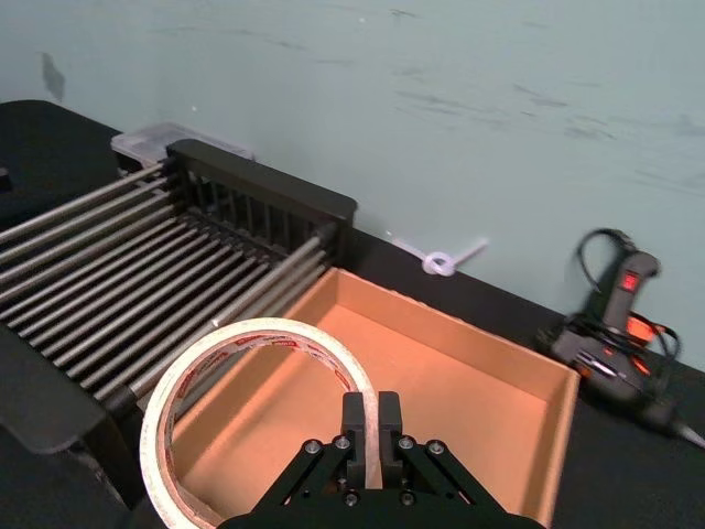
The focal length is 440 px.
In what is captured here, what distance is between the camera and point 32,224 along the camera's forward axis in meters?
0.34

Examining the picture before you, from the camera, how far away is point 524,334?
37.2cm

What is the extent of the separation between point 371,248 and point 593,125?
22.8 centimetres

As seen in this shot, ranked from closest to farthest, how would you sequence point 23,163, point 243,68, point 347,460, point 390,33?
1. point 347,460
2. point 390,33
3. point 243,68
4. point 23,163

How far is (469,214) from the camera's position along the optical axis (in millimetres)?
393

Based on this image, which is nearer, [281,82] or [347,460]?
[347,460]

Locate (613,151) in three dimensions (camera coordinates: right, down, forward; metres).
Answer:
(0.183, -0.085, 0.305)

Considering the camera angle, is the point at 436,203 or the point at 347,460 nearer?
the point at 347,460

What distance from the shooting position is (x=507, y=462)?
0.28 m

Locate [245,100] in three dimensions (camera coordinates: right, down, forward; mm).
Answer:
(-122, -189, 479)

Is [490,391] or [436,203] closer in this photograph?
[490,391]

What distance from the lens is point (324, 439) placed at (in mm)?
289

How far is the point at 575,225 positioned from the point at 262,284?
25.0cm

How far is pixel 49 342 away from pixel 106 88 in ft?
1.48

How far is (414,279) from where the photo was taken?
0.42m

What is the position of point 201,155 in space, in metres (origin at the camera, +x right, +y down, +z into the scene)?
(-0.147, -0.110, 0.413)

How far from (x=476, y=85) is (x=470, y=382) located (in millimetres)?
229

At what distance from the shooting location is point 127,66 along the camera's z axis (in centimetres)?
57.1

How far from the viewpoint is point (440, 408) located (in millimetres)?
312

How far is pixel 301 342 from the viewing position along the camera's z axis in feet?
0.63

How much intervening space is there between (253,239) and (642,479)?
361 mm

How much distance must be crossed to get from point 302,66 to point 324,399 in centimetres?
30.6

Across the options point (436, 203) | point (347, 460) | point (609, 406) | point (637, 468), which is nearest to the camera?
point (347, 460)
